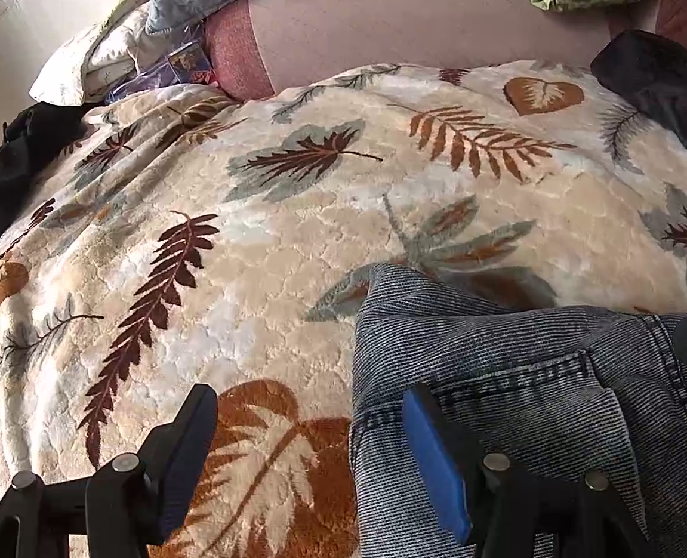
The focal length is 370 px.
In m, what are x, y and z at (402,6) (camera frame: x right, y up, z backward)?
(0.101, 0.417, -0.442)

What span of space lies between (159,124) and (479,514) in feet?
1.869

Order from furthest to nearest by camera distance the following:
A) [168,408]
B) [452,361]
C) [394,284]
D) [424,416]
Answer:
[168,408] > [394,284] > [452,361] > [424,416]

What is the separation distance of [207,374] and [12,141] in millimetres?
678

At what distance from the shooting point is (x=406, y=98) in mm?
404

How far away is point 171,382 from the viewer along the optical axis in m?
0.202

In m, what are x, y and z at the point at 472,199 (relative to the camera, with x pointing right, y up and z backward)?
(0.100, 0.062, -0.266)

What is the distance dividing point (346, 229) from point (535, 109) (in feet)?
0.938

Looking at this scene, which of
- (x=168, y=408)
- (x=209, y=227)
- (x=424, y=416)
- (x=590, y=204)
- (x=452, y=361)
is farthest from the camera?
(x=209, y=227)

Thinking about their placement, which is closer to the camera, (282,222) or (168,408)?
(168,408)

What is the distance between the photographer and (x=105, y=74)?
47.8 cm

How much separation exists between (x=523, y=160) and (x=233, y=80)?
47.3 cm

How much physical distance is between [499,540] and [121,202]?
413 millimetres

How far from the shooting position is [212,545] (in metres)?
0.132

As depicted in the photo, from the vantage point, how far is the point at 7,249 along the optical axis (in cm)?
37.5

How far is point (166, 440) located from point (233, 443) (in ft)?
0.337

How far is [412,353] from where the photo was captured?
0.449 ft

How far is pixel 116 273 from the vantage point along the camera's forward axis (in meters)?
0.275

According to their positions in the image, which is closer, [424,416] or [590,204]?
[424,416]

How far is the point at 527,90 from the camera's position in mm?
388

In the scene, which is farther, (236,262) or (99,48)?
(99,48)

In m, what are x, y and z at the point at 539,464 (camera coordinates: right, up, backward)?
(0.067, -0.060, -0.098)

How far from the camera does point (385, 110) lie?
373 mm
